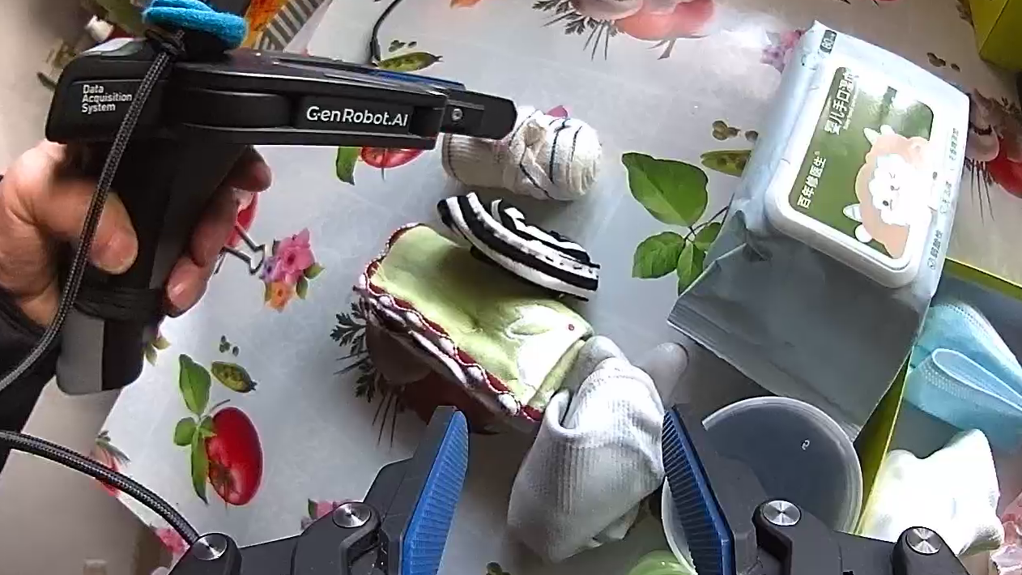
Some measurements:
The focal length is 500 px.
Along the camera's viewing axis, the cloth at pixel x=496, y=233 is 0.206 metres out.
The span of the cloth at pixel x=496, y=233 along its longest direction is 0.079 metres.
